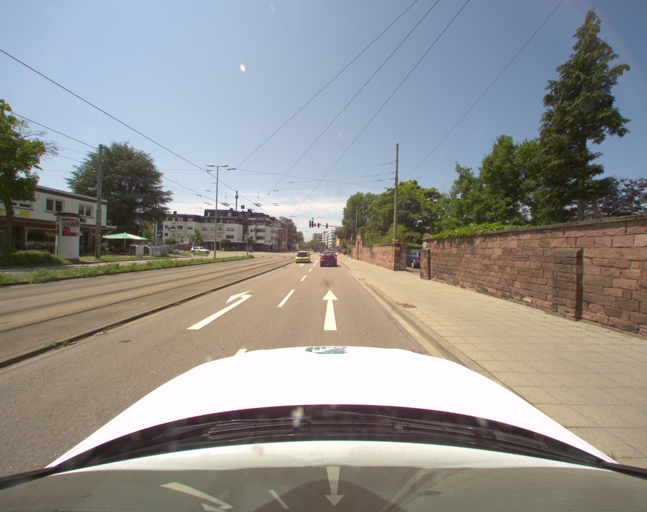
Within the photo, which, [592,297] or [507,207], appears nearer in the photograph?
[592,297]

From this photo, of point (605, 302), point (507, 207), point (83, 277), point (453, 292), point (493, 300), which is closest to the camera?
point (605, 302)

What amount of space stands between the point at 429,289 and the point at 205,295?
25.8 ft

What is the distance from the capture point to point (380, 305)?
22.7 feet

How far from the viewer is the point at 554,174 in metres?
11.8

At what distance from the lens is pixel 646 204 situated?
121ft

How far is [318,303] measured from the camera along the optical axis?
24.3ft

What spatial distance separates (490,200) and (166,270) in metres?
34.9

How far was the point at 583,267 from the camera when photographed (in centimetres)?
503

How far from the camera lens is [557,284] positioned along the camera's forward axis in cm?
546

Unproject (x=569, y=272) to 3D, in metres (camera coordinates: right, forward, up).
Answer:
(5.02, 5.21, -0.34)

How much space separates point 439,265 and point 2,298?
1499 centimetres

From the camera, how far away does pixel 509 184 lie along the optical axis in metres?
29.9

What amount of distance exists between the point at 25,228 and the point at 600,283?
40943mm

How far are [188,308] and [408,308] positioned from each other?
5.79 meters

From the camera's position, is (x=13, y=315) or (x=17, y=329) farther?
(x=13, y=315)

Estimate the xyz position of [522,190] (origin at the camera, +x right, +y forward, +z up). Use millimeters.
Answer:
(23004, 29251, 7491)

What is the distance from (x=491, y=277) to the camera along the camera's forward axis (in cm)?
783

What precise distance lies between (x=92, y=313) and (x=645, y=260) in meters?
10.8

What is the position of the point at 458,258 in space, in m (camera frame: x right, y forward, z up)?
(5.24, 9.85, -0.09)

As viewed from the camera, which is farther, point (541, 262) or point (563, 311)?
point (541, 262)

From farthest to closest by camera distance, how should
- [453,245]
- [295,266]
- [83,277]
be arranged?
[295,266] → [83,277] → [453,245]

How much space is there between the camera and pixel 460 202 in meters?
35.2
